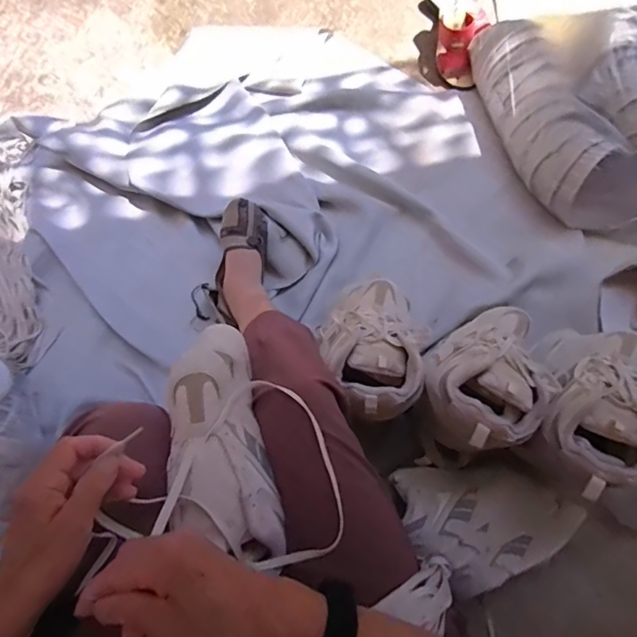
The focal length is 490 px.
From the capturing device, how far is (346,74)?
1123mm

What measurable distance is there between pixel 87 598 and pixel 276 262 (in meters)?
0.67

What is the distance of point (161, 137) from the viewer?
41.14 inches

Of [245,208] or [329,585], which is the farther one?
[245,208]

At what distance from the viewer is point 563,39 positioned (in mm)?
967

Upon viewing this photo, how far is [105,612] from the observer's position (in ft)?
1.07

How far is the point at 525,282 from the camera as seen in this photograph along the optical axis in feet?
2.91

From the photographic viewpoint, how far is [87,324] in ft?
3.17

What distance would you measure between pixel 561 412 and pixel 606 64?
2.191 ft

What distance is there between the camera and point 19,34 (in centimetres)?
123.3

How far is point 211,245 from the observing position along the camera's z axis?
1.01 m

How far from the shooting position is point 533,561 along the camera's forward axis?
0.68 m

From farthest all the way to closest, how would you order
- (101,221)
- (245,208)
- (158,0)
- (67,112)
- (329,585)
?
1. (158,0)
2. (67,112)
3. (101,221)
4. (245,208)
5. (329,585)

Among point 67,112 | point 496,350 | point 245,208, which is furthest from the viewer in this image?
point 67,112

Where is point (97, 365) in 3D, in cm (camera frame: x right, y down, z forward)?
(-42.8, 9.0, 94.3)

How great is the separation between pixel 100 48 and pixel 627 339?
4.305ft

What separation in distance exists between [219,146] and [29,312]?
19.61 inches

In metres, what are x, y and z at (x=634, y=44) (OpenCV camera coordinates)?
(0.552, -0.479, 0.853)

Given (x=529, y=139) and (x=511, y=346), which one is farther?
(x=529, y=139)

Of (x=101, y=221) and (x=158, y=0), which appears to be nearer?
(x=101, y=221)

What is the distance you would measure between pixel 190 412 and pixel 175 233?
2.043 ft

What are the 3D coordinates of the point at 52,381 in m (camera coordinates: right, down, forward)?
(-0.499, 0.119, 0.914)

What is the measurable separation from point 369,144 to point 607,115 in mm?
450
